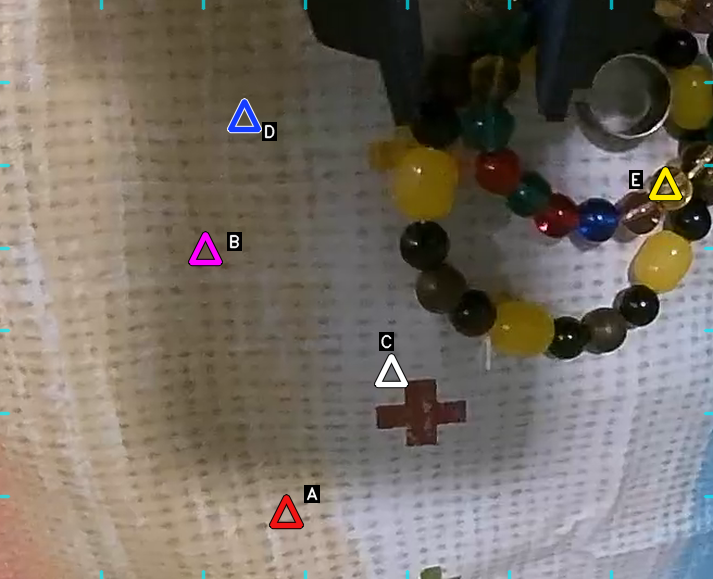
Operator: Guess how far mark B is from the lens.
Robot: roughly 133 millimetres
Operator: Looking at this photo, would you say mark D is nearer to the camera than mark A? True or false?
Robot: true
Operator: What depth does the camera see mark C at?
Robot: roughly 146 millimetres
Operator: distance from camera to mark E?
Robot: roughly 132 millimetres
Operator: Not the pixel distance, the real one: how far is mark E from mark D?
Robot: roughly 89 millimetres
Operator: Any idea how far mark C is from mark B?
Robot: roughly 48 millimetres
